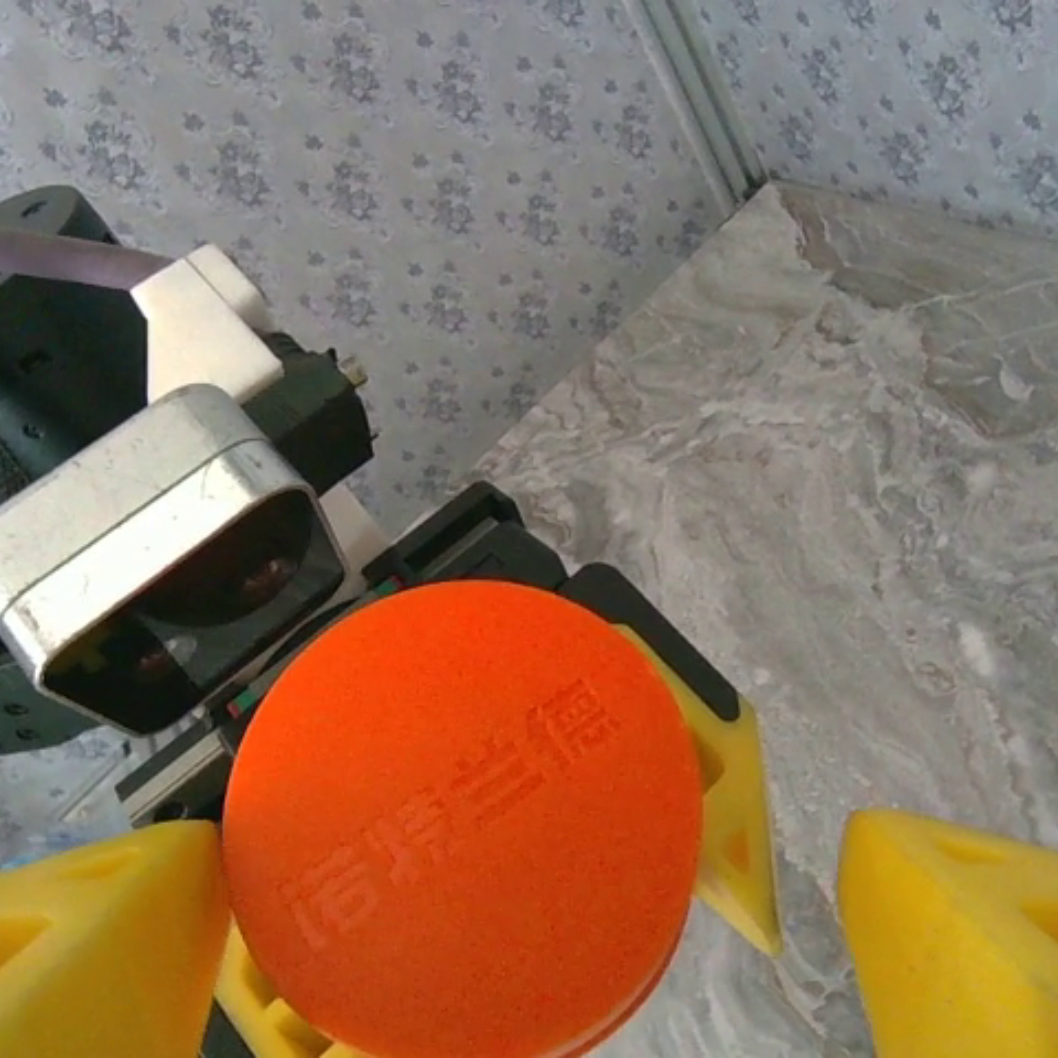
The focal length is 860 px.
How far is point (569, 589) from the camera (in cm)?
16.1
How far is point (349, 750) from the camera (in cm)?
8.9
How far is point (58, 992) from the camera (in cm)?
6.2
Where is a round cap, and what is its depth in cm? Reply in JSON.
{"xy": [463, 825], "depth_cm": 8.6}
